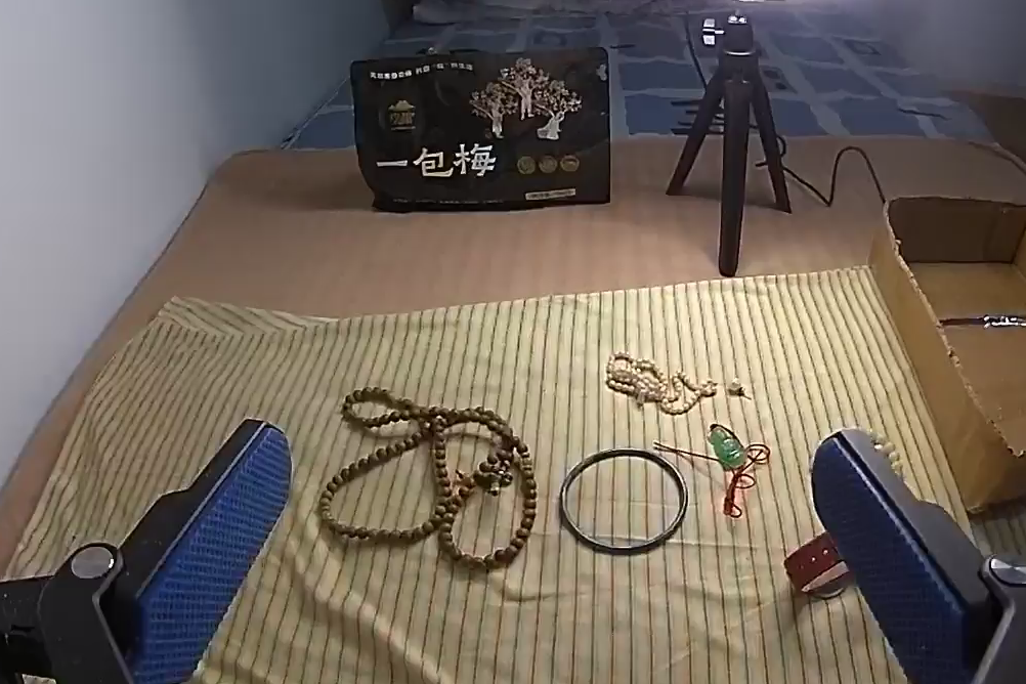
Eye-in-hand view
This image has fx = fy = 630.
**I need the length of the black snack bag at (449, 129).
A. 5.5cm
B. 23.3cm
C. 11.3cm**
B.

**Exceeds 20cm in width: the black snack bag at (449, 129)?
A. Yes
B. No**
B.

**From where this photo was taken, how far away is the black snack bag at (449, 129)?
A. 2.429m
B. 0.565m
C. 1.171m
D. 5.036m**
B.

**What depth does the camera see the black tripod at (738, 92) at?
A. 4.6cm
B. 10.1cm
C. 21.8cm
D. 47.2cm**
D.

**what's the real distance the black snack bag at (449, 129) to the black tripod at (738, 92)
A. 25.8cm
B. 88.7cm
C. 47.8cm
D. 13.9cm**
A.

